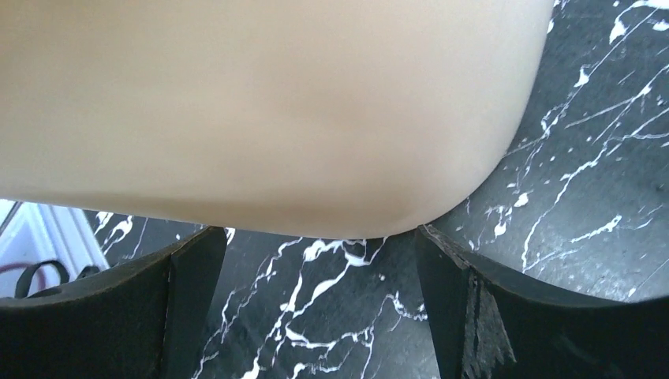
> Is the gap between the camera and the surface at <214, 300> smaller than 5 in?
no
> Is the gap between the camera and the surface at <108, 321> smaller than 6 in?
yes
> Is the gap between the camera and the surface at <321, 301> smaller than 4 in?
no
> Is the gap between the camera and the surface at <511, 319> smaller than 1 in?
no
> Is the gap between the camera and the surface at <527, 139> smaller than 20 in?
yes
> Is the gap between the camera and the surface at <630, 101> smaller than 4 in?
no
